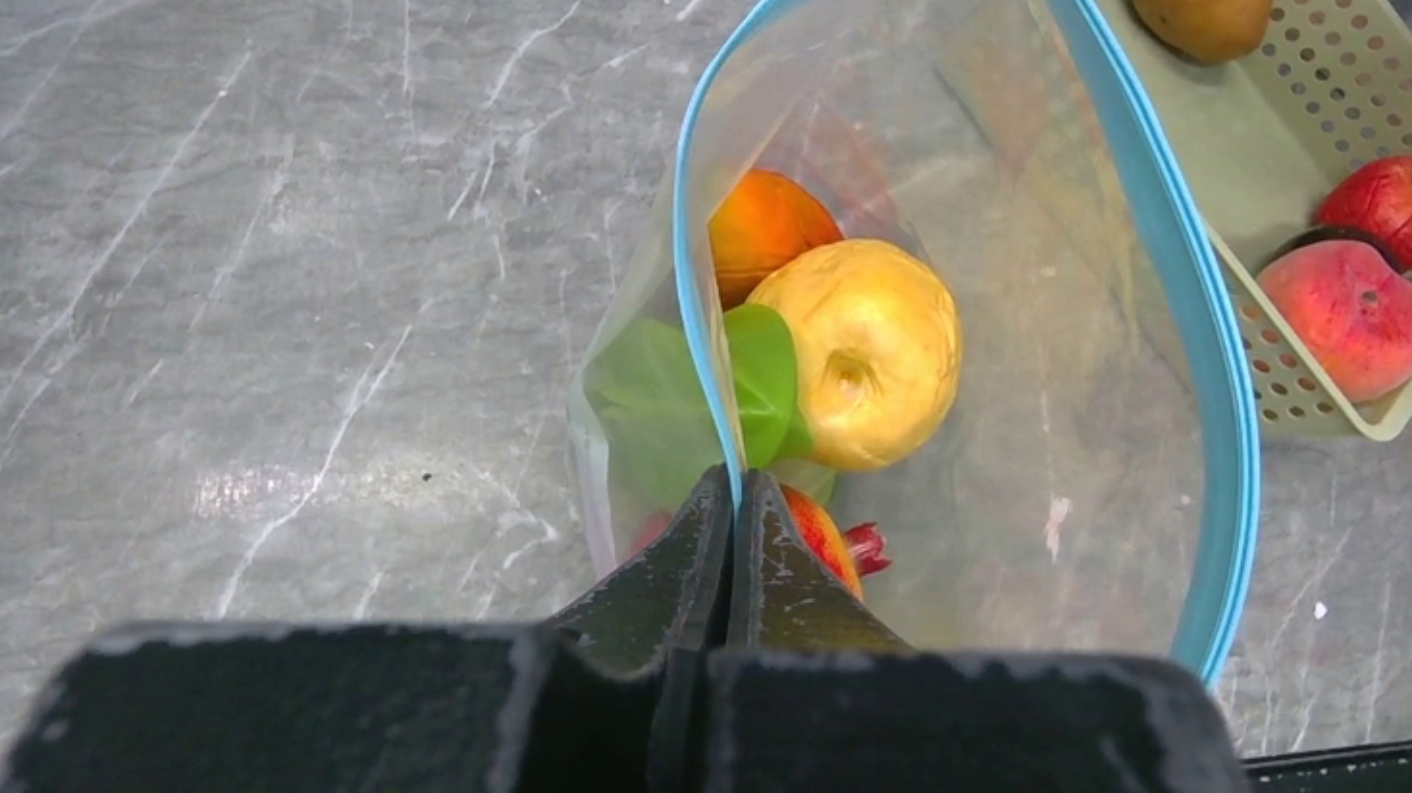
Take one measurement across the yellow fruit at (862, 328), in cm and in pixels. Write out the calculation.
Physical span: about 6.6 cm
Edge pixels: (828, 244), (912, 449)
Span in pixels = sqrt((912 - 828)^2 + (449 - 244)^2) = 222 px
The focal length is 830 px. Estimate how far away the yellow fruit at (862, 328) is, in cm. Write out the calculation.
Depth = focal length * physical span / span in pixels = 830 * 6.6 / 222 = 24.7 cm
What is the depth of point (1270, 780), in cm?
42.7
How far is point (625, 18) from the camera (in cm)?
39.4
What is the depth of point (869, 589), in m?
0.379
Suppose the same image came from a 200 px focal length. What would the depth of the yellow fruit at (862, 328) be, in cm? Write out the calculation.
Depth = focal length * physical span / span in pixels = 200 * 6.6 / 222 = 5.9 cm
